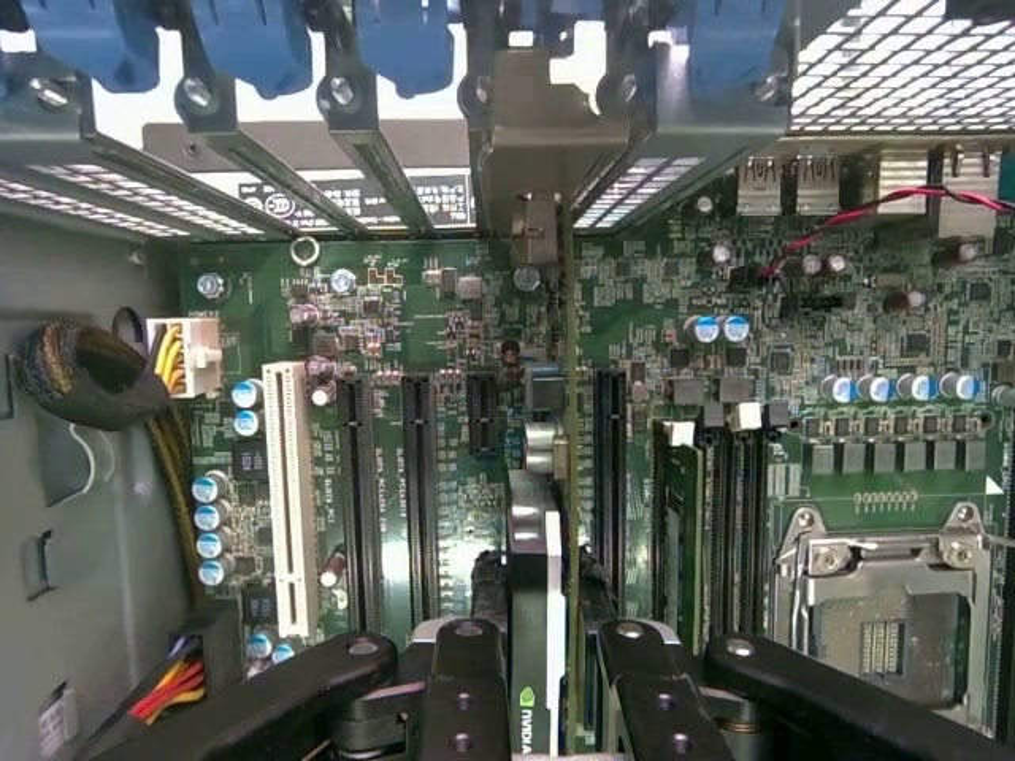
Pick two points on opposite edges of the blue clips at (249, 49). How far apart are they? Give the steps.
Real size ≈ 1.3 cm
Opposite edges: (205, 49), (311, 49)
Size in the image = 311 − 205 = 106 px
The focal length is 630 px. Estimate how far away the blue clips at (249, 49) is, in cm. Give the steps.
Distance = focal length × real size / size in the image = 630 × 1.3 / 106 = 7.7 cm
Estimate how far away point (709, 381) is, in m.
0.20
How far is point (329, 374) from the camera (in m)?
0.20
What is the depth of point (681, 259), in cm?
20.1
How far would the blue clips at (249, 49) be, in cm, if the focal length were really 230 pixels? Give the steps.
Distance = focal length × real size / size in the image = 230 × 1.3 / 106 = 2.8 cm
